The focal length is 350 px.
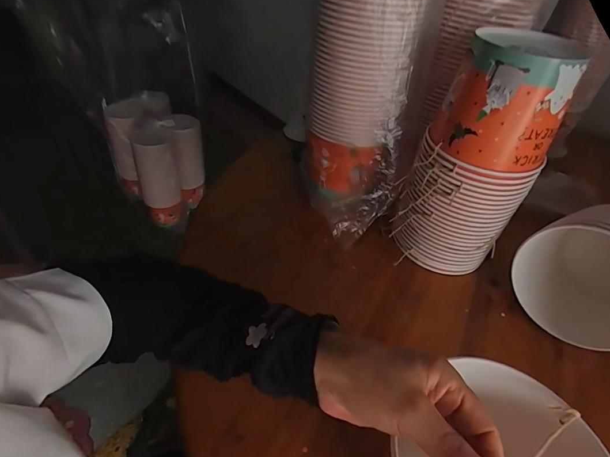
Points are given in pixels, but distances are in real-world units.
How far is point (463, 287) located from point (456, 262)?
0.131 ft

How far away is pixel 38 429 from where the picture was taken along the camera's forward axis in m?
0.227

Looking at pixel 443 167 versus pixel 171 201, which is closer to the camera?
pixel 443 167

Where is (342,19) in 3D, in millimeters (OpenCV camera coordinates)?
(49, -270, 462)

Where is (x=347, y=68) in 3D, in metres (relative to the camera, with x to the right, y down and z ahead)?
(0.060, -0.224, 0.499)

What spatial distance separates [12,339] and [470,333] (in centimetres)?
50.1

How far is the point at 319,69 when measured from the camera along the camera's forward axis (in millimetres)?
519

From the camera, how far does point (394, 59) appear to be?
0.472 meters

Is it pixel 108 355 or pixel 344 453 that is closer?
pixel 108 355

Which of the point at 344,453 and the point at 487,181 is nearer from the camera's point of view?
the point at 344,453

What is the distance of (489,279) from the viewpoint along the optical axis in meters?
0.572

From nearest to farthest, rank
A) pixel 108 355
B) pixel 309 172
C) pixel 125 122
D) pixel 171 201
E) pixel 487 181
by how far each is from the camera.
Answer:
pixel 108 355 → pixel 487 181 → pixel 309 172 → pixel 125 122 → pixel 171 201

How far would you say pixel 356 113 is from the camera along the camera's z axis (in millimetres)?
556

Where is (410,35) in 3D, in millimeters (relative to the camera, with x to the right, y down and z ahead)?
(135, -246, 455)

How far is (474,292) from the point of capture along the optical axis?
0.542m

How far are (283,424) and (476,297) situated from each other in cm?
34.3

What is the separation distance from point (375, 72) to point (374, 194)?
0.178 metres

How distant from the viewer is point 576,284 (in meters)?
0.522

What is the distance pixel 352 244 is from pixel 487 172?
230 mm

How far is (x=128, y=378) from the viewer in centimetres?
112.3

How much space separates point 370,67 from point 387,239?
271 mm

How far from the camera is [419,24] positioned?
459mm

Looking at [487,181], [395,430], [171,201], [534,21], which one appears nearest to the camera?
[395,430]
